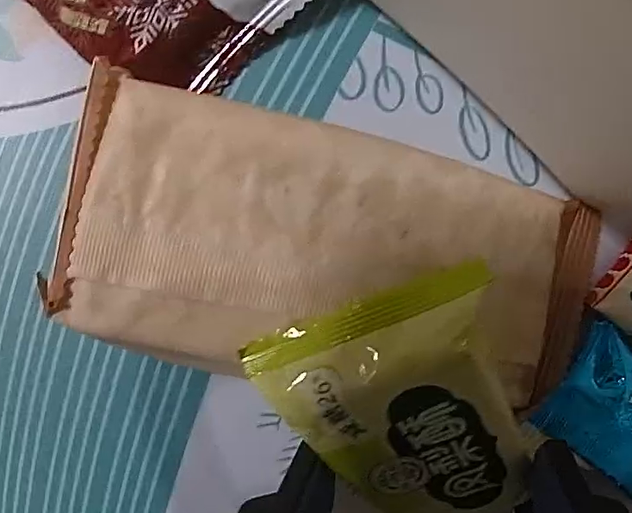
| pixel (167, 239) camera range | 0.10 m. |
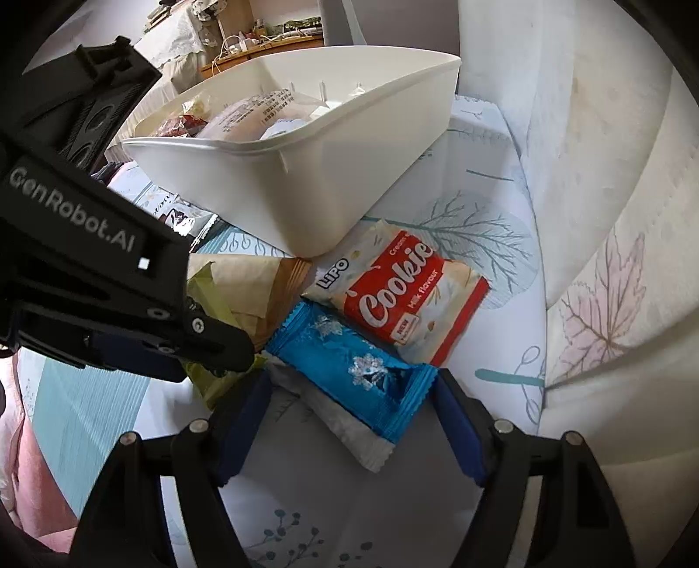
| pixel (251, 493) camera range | 0.10 m. |
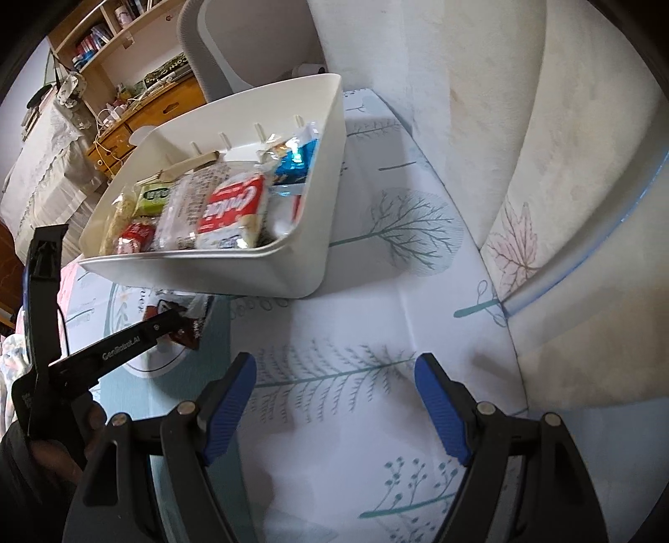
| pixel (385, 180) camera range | 0.24 m. |
